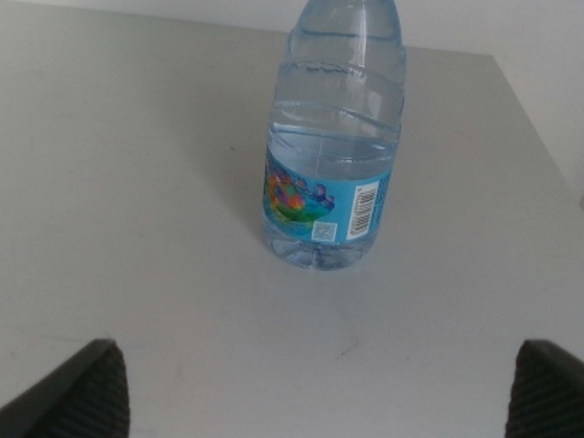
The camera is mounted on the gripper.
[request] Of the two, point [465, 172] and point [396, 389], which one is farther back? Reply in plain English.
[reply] Point [465, 172] sits farther back.
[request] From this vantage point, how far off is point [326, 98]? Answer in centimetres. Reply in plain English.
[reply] Maybe 28.6 centimetres.
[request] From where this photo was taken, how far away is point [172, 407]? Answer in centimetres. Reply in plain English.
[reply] Maybe 26.7 centimetres.
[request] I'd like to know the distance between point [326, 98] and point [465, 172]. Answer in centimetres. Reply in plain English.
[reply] I'd say 18.7 centimetres.
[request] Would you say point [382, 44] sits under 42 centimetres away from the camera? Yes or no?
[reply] Yes.
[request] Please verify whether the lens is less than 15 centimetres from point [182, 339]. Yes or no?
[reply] No.
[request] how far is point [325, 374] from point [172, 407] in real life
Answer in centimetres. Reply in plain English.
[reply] My estimate is 6.9 centimetres.
